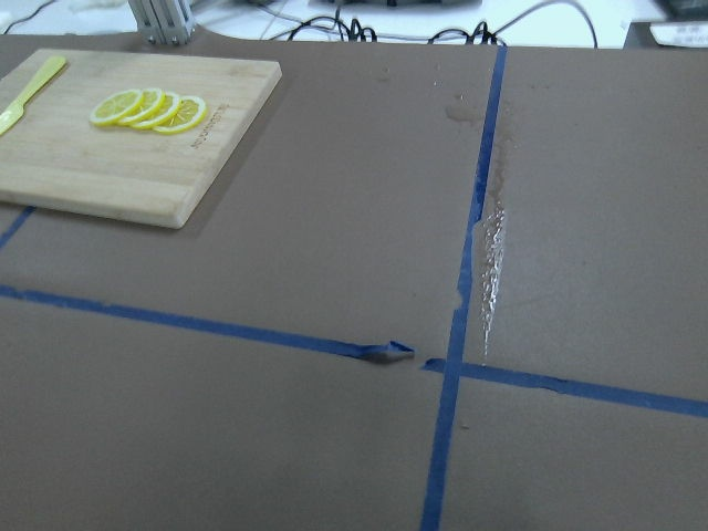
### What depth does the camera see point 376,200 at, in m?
0.432 m

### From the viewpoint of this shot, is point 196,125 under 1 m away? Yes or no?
yes

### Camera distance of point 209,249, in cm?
41.6 cm

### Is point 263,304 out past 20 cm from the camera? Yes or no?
yes

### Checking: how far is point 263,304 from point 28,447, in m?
0.172 m

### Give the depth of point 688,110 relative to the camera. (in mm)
465 mm

